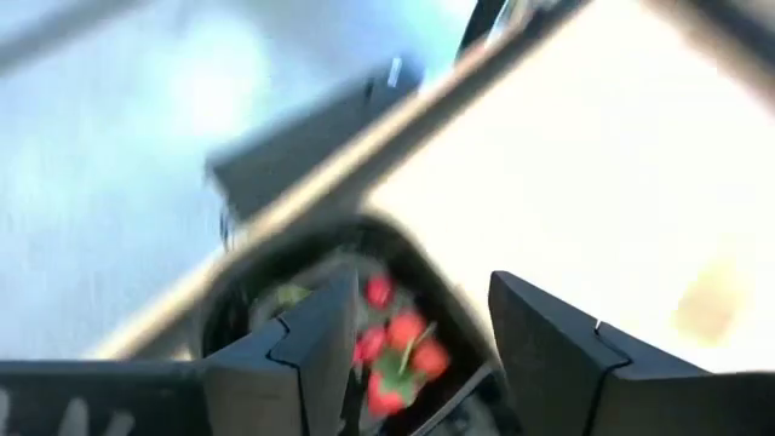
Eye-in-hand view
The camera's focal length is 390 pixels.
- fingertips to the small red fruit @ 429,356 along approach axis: 9.4 centimetres
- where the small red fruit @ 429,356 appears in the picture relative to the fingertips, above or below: below
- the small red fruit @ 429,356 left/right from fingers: 1.2 centimetres right
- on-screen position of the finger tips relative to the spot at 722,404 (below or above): above
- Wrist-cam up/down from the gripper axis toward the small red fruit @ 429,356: down
